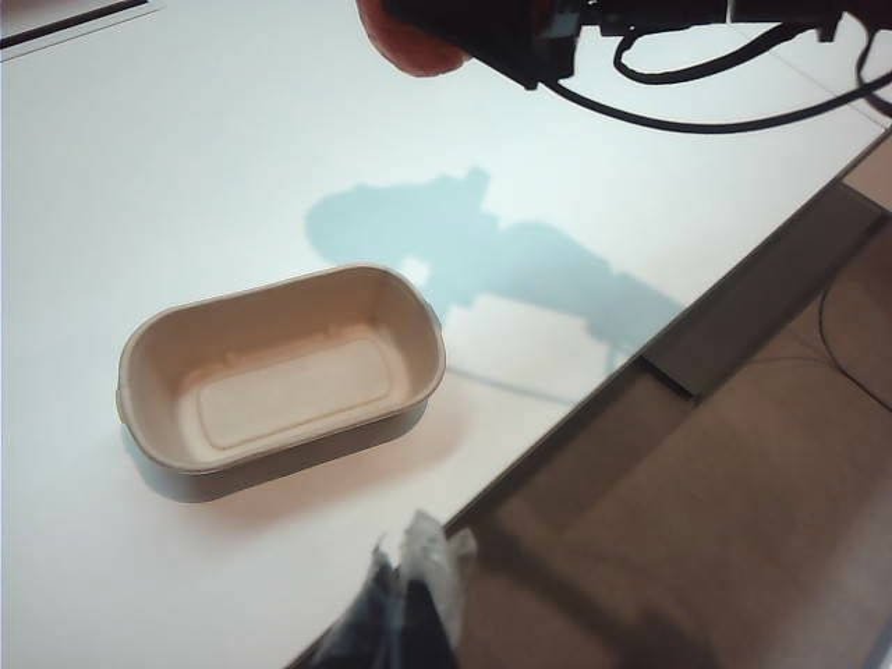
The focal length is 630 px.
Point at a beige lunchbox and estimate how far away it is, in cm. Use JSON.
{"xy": [140, 356], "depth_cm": 38.2}
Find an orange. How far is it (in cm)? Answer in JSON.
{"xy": [411, 41], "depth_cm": 32.1}
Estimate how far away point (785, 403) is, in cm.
137.3
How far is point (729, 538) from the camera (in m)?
1.20
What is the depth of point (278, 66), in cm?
59.5
